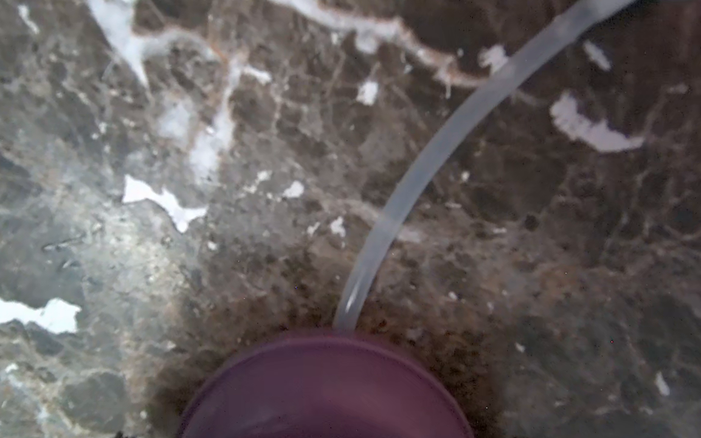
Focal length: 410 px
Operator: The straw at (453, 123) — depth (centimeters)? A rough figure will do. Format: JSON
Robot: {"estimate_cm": 9}
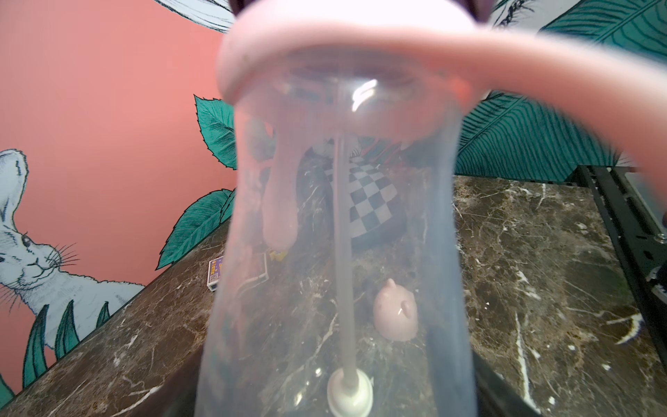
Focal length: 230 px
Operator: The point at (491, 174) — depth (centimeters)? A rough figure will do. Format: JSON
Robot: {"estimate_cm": 60}
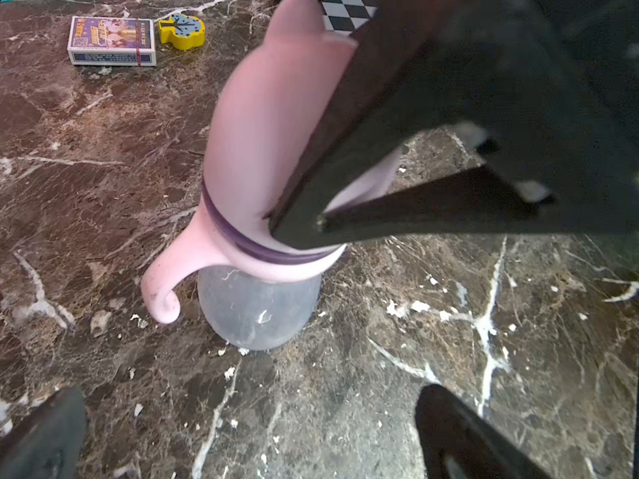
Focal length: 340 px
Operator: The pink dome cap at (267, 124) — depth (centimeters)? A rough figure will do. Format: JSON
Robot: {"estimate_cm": 9}
